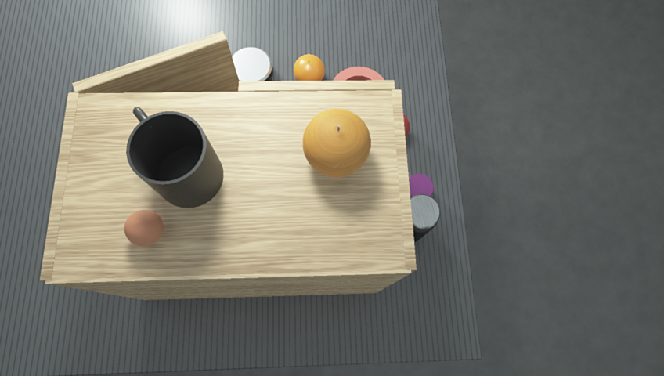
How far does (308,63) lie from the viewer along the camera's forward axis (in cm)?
87.0

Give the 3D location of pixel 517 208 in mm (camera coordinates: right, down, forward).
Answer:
(722, 81, 1778)

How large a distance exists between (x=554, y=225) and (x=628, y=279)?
32.5cm

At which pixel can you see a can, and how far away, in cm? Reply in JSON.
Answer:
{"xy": [253, 65], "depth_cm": 88.9}

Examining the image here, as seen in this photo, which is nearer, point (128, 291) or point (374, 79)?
point (128, 291)

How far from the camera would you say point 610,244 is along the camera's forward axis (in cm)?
174.9

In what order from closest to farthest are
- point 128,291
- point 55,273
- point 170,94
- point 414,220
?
point 55,273
point 170,94
point 128,291
point 414,220

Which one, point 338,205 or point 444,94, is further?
point 444,94

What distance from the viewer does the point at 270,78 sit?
35.65 inches

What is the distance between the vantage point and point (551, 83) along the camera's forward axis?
194.9 centimetres

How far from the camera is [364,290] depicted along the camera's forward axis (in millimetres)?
731

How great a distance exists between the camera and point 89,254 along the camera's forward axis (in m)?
0.51

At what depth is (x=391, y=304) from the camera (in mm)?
799

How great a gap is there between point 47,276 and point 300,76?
0.55 m

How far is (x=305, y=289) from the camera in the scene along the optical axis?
2.230ft

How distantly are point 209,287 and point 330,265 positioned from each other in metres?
0.18

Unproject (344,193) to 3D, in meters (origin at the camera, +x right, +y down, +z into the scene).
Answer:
(0.014, 0.007, 0.537)

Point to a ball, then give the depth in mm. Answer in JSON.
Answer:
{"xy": [143, 228], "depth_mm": 478}

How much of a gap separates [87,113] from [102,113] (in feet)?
0.06
